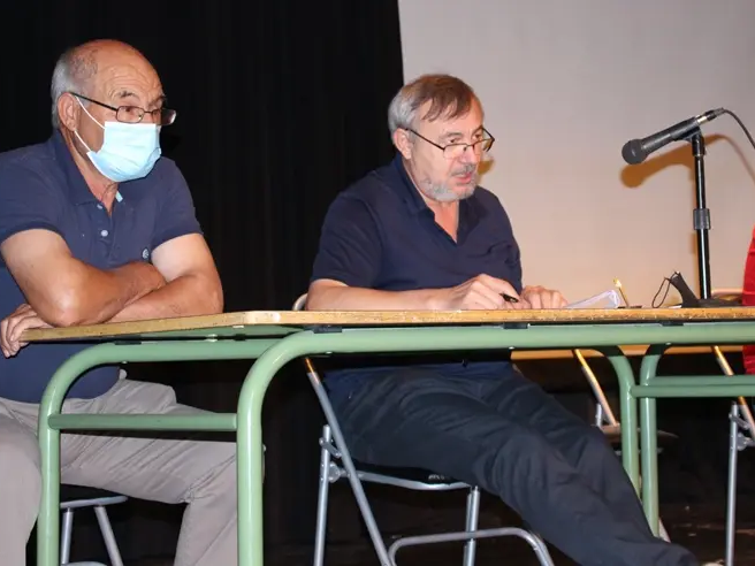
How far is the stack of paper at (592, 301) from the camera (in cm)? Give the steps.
Edges: (566, 306), (624, 306)
True size across the view ~ 10.0 cm
Size in pixels = 624 - 566 = 58 px
Focal length ~ 1140 px
Distance = focal length * true size / size in pixels = 1140 * 10.0 / 58 = 196.6 cm
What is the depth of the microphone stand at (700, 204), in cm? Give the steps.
Edges: (698, 130), (704, 299)
True size across the view ~ 36.8 cm
Size in pixels = sqrt((704 - 698)**2 + (299 - 130)**2) = 169 px
Distance = focal length * true size / size in pixels = 1140 * 36.8 / 169 = 248.2 cm
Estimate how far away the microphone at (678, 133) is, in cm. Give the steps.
Edges: (622, 152), (723, 114)
True size across the view ~ 23.5 cm
Size in pixels = sqrt((723 - 622)**2 + (152 - 114)**2) = 108 px
Distance = focal length * true size / size in pixels = 1140 * 23.5 / 108 = 248.1 cm
